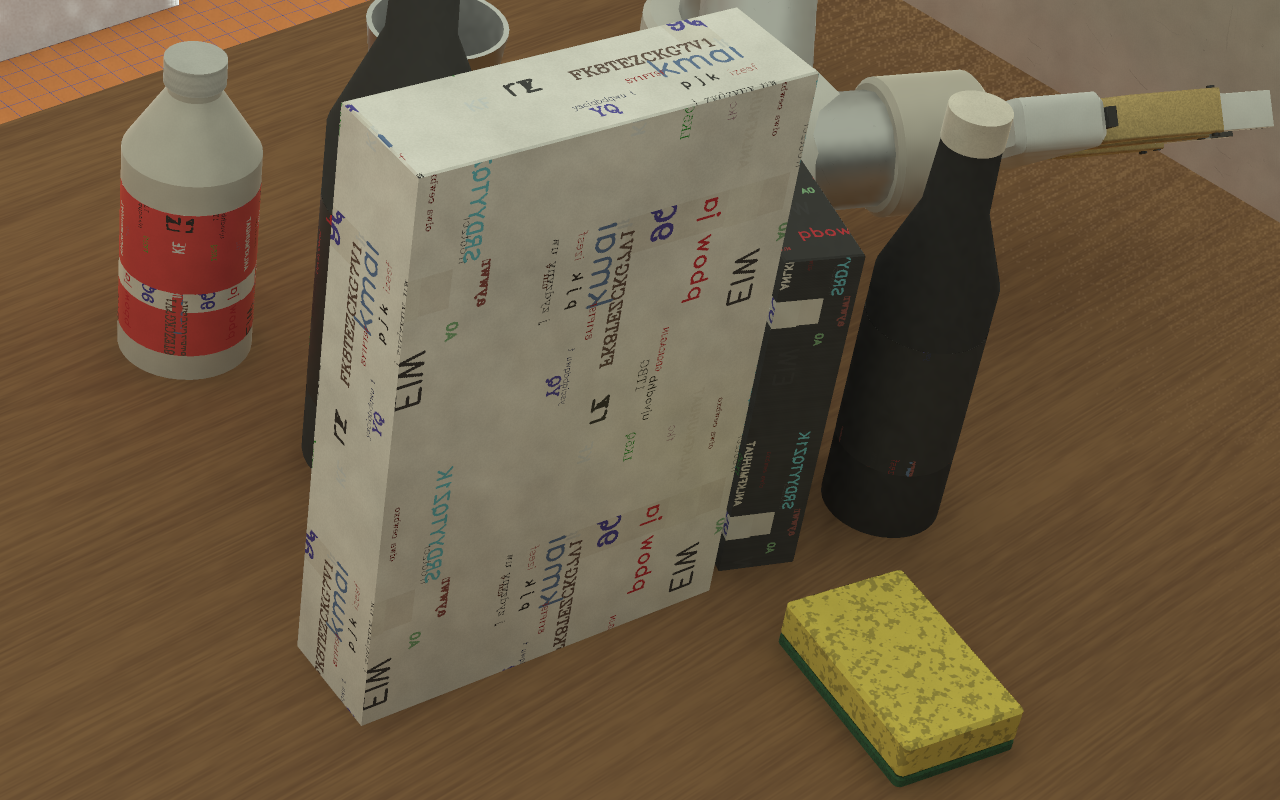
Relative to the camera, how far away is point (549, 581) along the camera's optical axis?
113.9 centimetres

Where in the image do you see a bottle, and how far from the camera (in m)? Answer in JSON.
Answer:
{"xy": [189, 223], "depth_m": 1.231}

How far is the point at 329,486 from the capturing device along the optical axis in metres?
1.079

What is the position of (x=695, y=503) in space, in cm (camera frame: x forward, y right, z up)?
(117.1, 2.5, -4.7)

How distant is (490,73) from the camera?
3.306 feet

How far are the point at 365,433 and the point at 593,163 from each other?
14.6 cm

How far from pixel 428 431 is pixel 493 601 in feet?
0.397

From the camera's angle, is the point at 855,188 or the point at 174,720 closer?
the point at 174,720

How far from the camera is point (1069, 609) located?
1.247m

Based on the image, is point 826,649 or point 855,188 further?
point 855,188

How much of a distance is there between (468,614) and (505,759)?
0.213 feet

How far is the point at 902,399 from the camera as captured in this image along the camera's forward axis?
121.8cm

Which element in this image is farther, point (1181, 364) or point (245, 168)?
point (1181, 364)

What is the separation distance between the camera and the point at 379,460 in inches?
40.70

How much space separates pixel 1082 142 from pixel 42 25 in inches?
83.08

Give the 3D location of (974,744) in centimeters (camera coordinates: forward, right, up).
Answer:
(114.5, 14.9, -15.3)

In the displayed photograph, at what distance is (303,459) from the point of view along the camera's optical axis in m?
1.254

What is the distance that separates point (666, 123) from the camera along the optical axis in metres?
1.008

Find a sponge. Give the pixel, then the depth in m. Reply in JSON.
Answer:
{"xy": [900, 677], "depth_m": 1.154}
